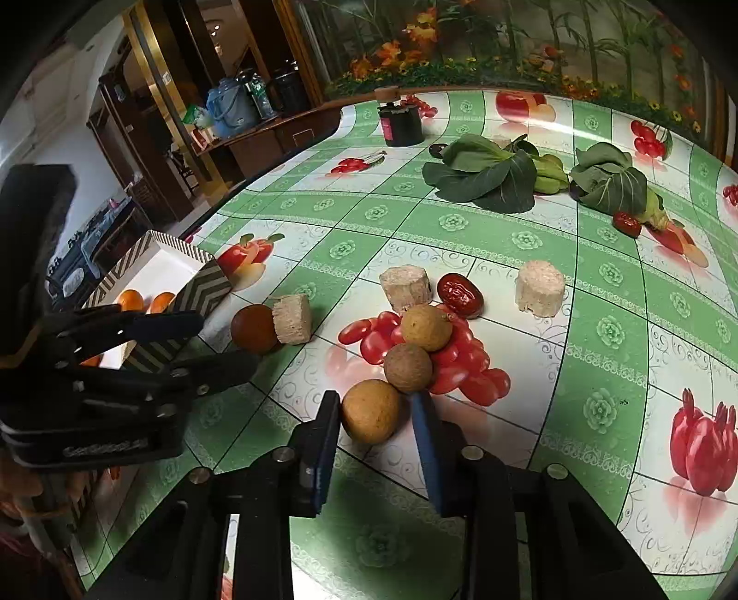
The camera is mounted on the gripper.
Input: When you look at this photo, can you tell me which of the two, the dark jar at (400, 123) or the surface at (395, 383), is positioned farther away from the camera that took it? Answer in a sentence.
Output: The dark jar at (400, 123) is the more distant one.
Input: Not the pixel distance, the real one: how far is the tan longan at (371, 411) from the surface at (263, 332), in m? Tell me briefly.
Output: 0.082 m or so.
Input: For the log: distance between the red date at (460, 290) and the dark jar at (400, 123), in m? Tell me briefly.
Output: Just about 0.305 m.
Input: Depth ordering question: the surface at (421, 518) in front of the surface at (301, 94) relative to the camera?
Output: yes
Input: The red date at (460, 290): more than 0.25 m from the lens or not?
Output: no
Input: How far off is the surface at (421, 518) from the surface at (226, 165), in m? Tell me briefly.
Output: Roughly 2.226 m in a straight line.
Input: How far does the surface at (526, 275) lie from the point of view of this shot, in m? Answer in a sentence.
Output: The camera is 0.133 m from the surface at (526, 275).
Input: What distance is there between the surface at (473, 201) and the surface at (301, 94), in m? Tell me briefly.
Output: Around 1.323 m.
